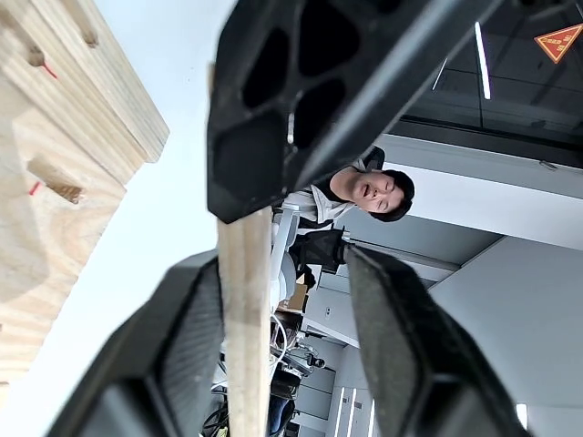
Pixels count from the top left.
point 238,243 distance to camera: 3.1 in
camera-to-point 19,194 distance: 5.5 in
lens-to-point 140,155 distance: 8.8 in
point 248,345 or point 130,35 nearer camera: Point 248,345
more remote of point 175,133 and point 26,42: Point 175,133
